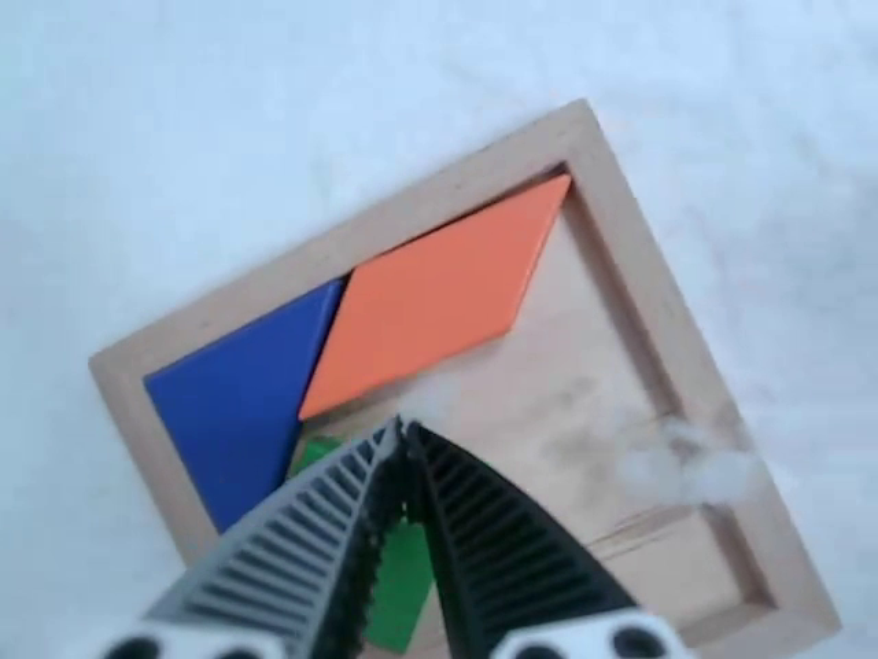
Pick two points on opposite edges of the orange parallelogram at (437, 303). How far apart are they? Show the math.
Physical size ≈ 2.8 cm
Edges: (409, 242), (460, 353)
Size in the image = √((460 - 409)² + (353 - 242)²) = 122 px
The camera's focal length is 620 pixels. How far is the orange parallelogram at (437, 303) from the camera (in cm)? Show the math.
Depth = focal length · physical size / size in the image = 620 · 2.8 / 122 = 14.2 cm
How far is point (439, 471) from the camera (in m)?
0.11
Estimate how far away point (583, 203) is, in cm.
13.8
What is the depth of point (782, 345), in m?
0.14
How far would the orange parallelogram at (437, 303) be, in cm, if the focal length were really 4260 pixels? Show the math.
Depth = focal length · physical size / size in the image = 4260 · 2.8 / 122 = 97.8 cm
